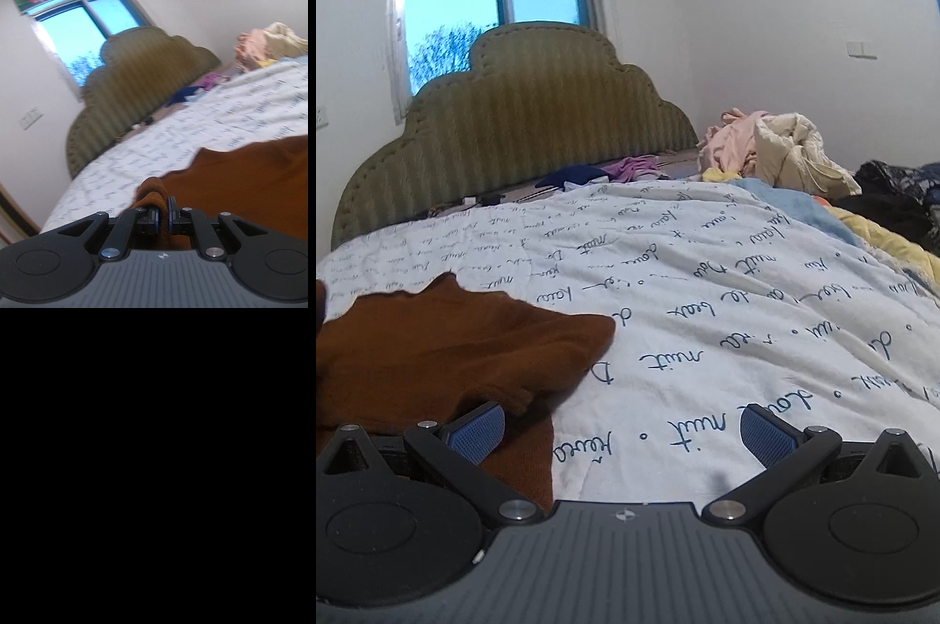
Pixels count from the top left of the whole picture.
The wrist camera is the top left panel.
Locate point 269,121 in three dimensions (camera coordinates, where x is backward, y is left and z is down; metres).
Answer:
(-0.296, -0.230, -0.066)

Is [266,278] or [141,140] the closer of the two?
[266,278]

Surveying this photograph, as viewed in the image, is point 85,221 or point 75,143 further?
point 75,143

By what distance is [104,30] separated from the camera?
50.92 inches

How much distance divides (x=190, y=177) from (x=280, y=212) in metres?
0.178

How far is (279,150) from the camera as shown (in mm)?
208

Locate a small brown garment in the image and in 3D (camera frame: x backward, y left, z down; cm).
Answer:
(272, 187), at (-17.3, -13.9, 3.9)

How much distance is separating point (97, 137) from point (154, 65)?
2.748 ft

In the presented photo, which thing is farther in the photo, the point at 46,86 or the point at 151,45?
the point at 151,45

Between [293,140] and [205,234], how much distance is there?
217mm

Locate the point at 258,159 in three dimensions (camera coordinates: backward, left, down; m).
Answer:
(-0.232, -0.155, 0.008)

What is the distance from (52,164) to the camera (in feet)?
3.526

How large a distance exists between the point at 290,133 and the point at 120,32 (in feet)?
5.255

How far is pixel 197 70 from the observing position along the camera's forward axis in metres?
1.770

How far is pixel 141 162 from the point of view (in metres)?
0.490

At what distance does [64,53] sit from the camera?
1137mm

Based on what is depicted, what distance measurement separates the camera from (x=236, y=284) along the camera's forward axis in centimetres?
3.9

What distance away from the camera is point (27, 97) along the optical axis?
97.7cm
